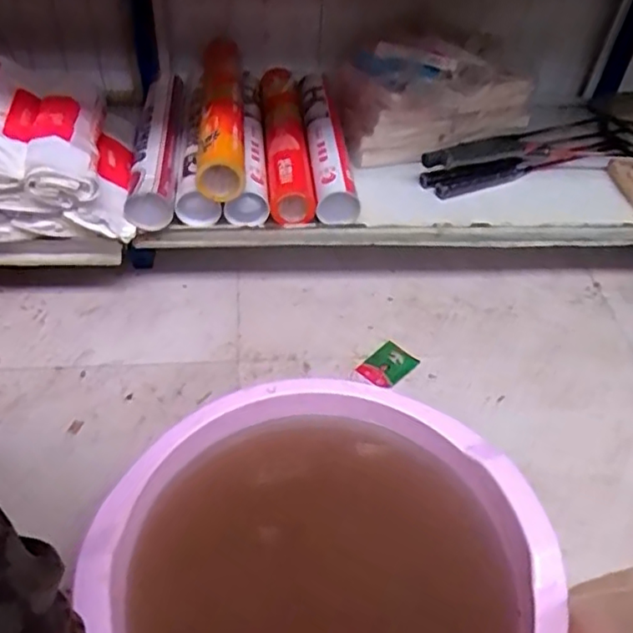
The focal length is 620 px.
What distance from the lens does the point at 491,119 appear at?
110.7 centimetres

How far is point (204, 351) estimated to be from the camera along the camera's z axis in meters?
0.862

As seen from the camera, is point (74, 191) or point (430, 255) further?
point (430, 255)

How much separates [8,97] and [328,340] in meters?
0.553

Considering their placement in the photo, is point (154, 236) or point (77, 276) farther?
point (77, 276)

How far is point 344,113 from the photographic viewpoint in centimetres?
101.4

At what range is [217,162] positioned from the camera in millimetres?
801

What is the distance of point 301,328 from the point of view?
0.906 meters

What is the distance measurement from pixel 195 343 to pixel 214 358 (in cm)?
4.0

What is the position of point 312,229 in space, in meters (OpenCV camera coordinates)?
(-0.005, -0.125, 0.889)

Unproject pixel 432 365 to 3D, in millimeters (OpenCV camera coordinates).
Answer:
(166, 69, 880)

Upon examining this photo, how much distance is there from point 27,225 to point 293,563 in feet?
1.771

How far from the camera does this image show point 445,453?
2.008ft

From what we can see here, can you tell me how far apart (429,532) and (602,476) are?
313 millimetres

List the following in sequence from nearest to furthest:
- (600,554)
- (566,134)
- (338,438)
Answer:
(338,438) < (600,554) < (566,134)

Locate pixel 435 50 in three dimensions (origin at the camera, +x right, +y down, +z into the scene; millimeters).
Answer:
(173, -387, 900)

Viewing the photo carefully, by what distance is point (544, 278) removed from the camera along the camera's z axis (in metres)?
1.053

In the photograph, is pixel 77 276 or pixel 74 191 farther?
pixel 77 276

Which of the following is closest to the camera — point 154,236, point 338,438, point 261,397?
point 261,397

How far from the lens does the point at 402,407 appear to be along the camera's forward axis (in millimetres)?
638

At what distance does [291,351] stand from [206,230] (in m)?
0.207

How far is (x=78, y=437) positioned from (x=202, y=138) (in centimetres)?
41.5

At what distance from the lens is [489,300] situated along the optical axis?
98.5cm
